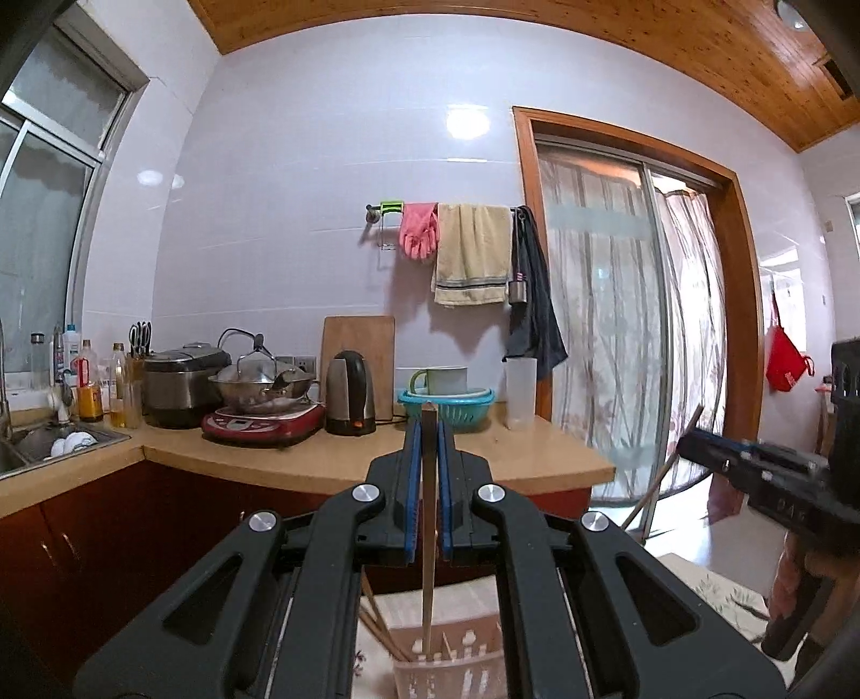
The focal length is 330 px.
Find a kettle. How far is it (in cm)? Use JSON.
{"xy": [350, 413], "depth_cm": 87.2}
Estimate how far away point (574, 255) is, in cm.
136.9
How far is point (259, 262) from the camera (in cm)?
115.9
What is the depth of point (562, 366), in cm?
134.9
